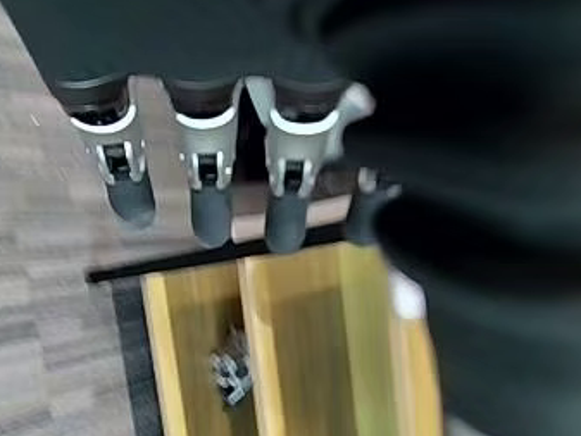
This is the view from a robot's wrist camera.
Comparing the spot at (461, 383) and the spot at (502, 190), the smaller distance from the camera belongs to the spot at (502, 190).
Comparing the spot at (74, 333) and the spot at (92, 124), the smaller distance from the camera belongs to the spot at (92, 124).
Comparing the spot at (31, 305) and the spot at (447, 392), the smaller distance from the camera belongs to the spot at (447, 392).
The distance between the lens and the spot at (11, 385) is 675 millimeters.
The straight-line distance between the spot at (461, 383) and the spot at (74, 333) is 777 millimeters.
